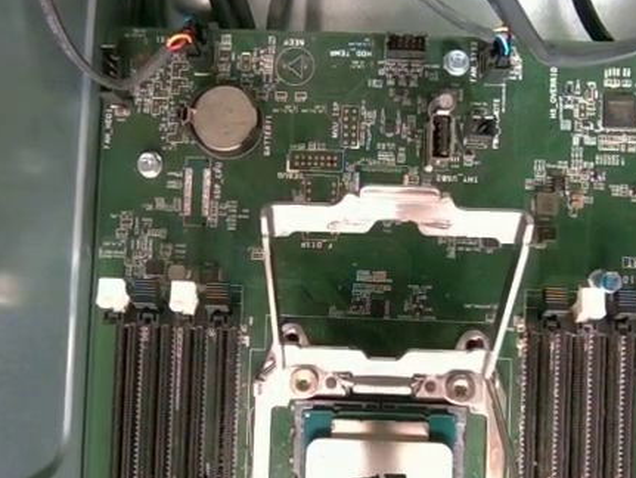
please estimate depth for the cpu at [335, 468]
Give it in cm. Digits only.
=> 16.7
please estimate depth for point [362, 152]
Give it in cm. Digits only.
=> 18.3
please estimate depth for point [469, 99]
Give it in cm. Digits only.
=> 18.2
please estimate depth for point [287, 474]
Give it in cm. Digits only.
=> 17.5
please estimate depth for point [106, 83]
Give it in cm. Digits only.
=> 17.0
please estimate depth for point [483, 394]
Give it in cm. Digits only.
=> 17.0
